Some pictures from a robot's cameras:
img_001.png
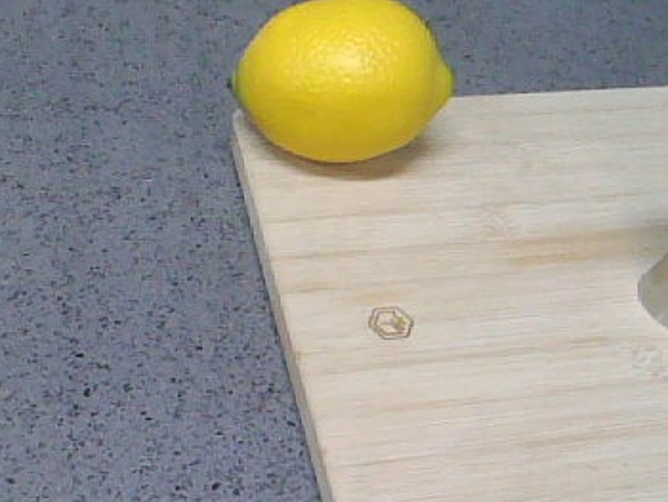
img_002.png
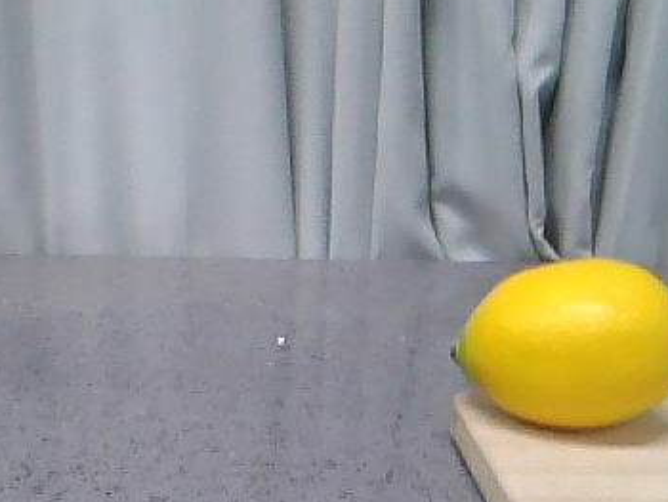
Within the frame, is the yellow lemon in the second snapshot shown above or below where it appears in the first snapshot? Below
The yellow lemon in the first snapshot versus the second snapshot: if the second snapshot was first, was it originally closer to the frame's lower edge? Yes
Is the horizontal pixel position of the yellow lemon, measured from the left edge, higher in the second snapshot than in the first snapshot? Yes
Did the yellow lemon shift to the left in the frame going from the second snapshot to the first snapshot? Yes
